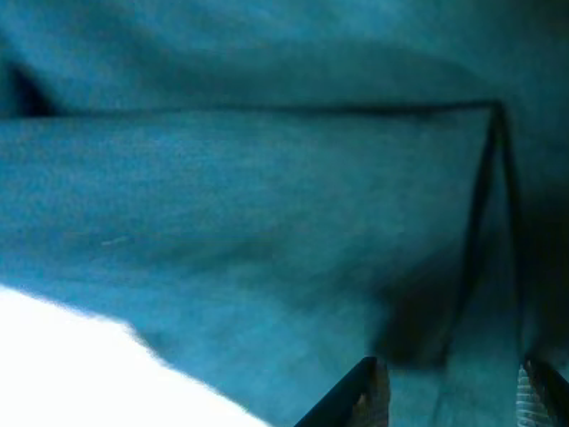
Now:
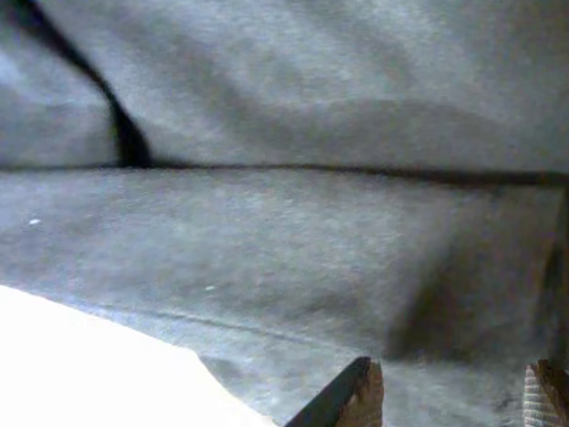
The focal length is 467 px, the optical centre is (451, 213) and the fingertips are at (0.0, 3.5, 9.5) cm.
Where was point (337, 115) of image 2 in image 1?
[250, 56]
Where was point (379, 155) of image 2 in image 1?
[297, 94]
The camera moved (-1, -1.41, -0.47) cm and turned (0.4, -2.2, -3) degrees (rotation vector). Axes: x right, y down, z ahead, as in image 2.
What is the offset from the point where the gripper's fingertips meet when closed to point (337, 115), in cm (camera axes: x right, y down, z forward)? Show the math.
Same point in image 1: (250, 56)
Lens distortion: small
Corrected for the turn = (250, 56) rotated by (-0.4, 2.2, 3) degrees = (280, 52)
Disparity in y = 52 - 115 = -63 px
Pixels from centre = 52 - 213 = -161 px
Depth = (focal length * move down - pixels from centre * move ahead) / disparity = (467 * (-1.41) - (-161) * (-0.47)) / (-63) = (-658.47 - 75.67) / (-63) = -734.14 / (-63) = 11.7 cm
Right of the camera = (x - centre x) * depth / focal length = (337 - 451) * 11.7 / 467 = -2.9 cm
Down from the camera = (y - centre y) * depth / focal length = (115 - 213) * 11.7 / 467 = -2.5 cm
Offset = (right, down, depth) - fingertips = (-2.9, -2.5, 11.7) - (0.0, 3.5, 9.5) = (-2.9, -6.0, 2.2) cm
Between the fingers? no
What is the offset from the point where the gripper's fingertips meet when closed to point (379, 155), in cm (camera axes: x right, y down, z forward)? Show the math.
Same point in image 1: (297, 94)
Lens distortion: small
Corrected for the turn = (297, 94) rotated by (-0.4, 2.2, 3) degrees = (323, 91)
Disparity in y = 91 - 155 = -64 px
Pixels from centre = 91 - 213 = -122 px
Depth = (focal length * move down - pixels from centre * move ahead) / disparity = (467 * (-1.41) - (-122) * (-0.47)) / (-64) = (-658.47 - 57.34) / (-64) = -715.81 / (-64) = 11.2 cm
Right of the camera = (x - centre x) * depth / focal length = (379 - 451) * 11.2 / 467 = -1.7 cm
Down from the camera = (y - centre y) * depth / focal length = (155 - 213) * 11.2 / 467 = -1.4 cm
Offset = (right, down, depth) - fingertips = (-1.7, -1.4, 11.2) - (0.0, 3.5, 9.5) = (-1.7, -4.9, 1.7) cm
Between the fingers? no
